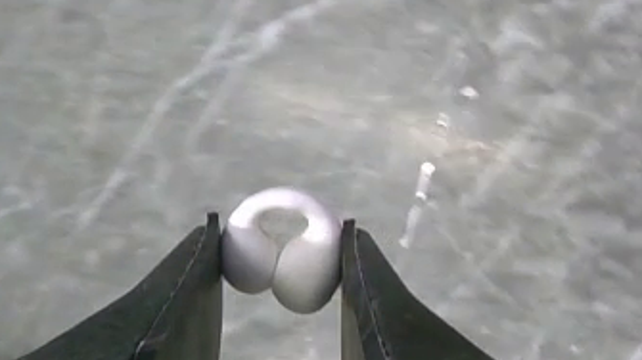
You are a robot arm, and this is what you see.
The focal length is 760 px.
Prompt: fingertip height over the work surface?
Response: 249 millimetres

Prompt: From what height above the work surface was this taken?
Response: 388 millimetres

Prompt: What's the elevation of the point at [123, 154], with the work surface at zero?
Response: 0 millimetres

